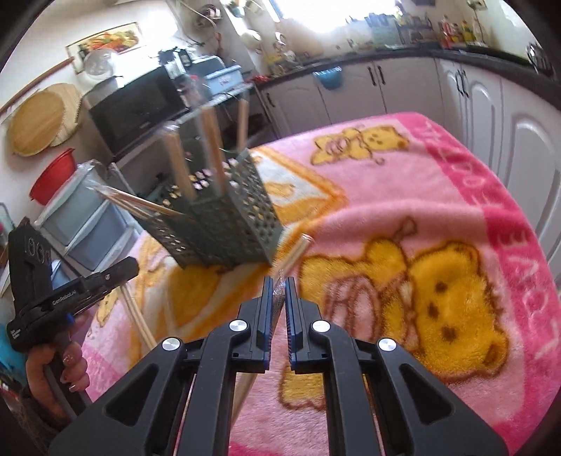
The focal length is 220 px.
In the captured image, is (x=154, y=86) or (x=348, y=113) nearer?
(x=154, y=86)

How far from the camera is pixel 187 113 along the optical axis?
90.8 cm

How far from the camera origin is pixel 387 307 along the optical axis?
6.51 inches

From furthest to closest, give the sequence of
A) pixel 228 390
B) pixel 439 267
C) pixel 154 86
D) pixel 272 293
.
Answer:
pixel 154 86
pixel 439 267
pixel 272 293
pixel 228 390

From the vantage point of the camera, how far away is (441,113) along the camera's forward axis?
36.25 inches

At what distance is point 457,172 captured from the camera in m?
0.235

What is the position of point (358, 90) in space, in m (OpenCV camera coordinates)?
(0.512, -0.899, 1.093)

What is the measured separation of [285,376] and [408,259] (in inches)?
6.40

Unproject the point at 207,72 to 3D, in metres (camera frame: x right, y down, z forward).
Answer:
(-0.532, -1.180, 1.217)

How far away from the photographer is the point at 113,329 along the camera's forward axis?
0.285 m

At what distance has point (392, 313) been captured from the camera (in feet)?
0.522

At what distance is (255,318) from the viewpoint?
0.277 ft

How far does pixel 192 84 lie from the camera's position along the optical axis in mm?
906

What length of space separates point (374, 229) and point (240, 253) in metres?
0.164

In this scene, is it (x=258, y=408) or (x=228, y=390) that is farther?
(x=258, y=408)

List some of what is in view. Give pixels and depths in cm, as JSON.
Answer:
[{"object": "pink bear-print blanket", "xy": [403, 218], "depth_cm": 21.4}]

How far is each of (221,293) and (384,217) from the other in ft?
0.716

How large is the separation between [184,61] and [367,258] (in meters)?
1.341
